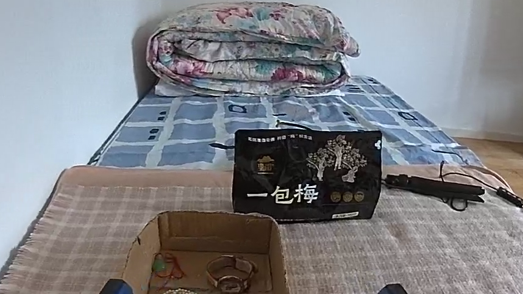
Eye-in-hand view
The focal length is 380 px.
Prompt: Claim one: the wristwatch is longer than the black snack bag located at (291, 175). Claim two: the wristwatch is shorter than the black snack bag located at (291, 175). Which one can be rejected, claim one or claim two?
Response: Claim one

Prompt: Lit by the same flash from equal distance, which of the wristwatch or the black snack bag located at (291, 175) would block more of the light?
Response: The black snack bag

